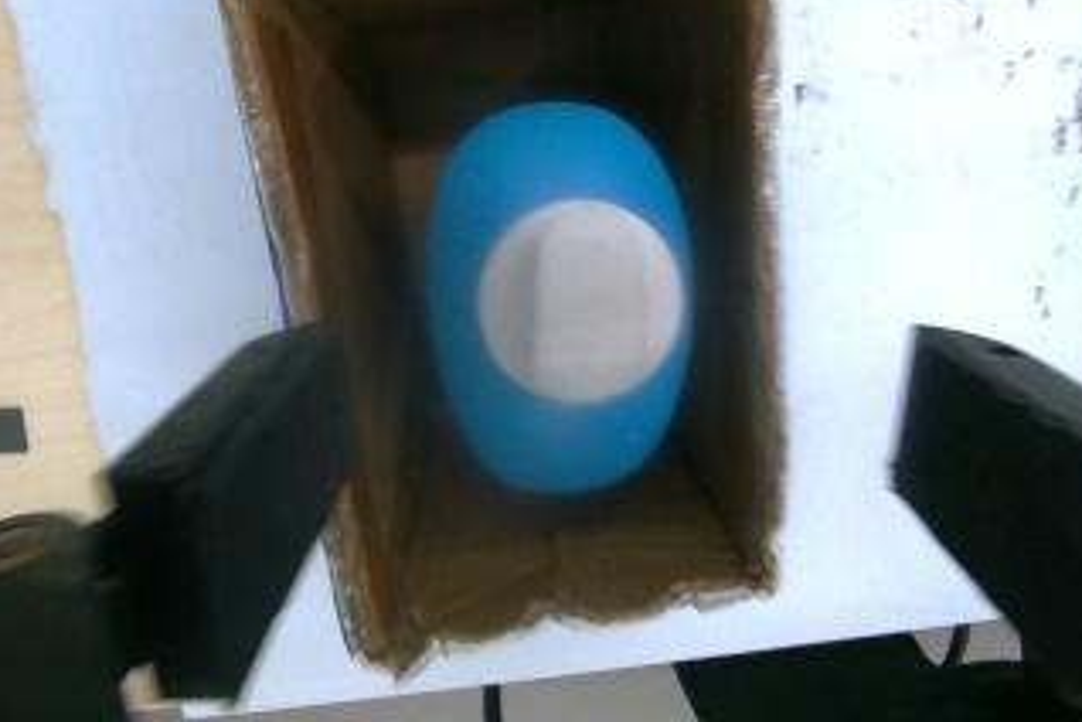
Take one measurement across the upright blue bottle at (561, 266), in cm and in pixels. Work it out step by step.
Actual size ≈ 8.1 cm
Edge pixels: (561, 103), (561, 492)
Size in the image = 492 - 103 = 389 px
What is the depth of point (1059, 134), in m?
0.314
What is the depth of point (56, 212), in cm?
31.0
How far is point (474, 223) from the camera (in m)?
0.144
